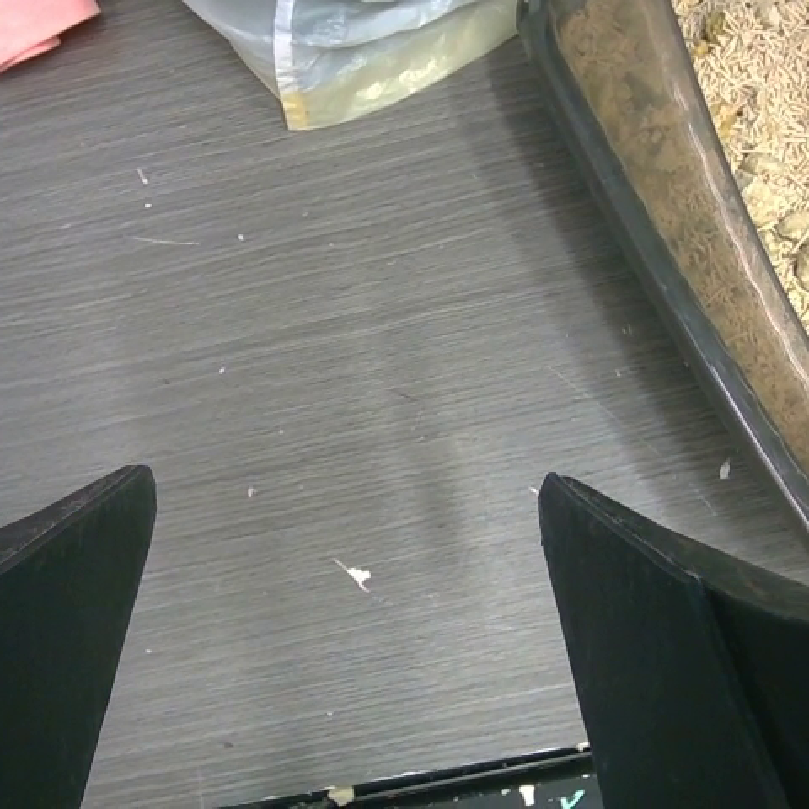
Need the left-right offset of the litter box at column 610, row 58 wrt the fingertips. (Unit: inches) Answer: right 4.1 inches
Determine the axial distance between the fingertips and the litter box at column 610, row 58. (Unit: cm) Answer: 19.6 centimeters
